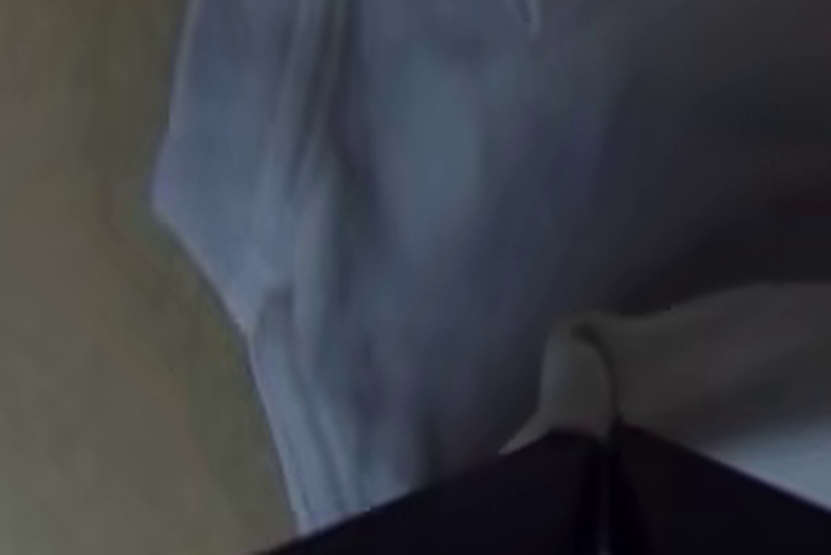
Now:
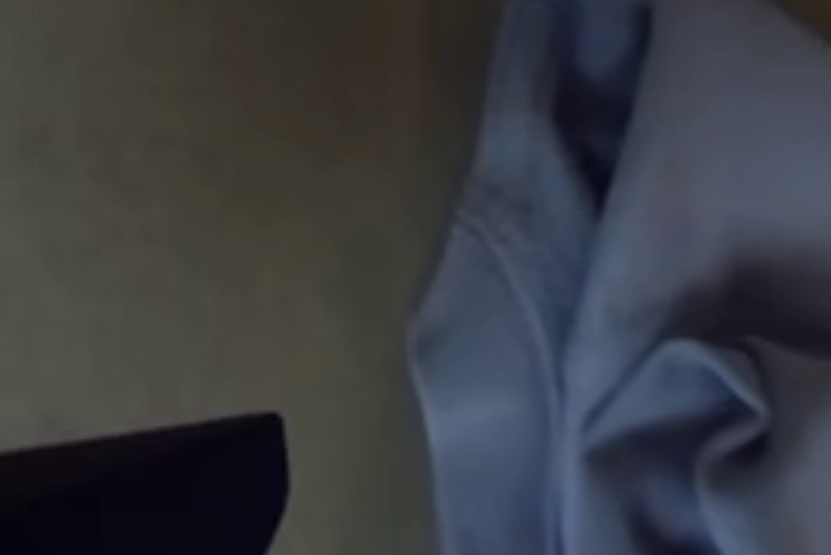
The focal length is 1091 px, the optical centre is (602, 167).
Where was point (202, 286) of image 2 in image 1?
out of view
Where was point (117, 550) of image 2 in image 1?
on the gripper
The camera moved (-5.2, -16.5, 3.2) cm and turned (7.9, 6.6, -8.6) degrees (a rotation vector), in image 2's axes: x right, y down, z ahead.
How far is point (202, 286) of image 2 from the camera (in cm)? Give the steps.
In image 1: out of view, so can't triangulate
Depth ~ 15.9 cm
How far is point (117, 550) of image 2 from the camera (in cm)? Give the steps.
In image 1: it moves with the camera, so can't triangulate
Depth ~ 7.1 cm
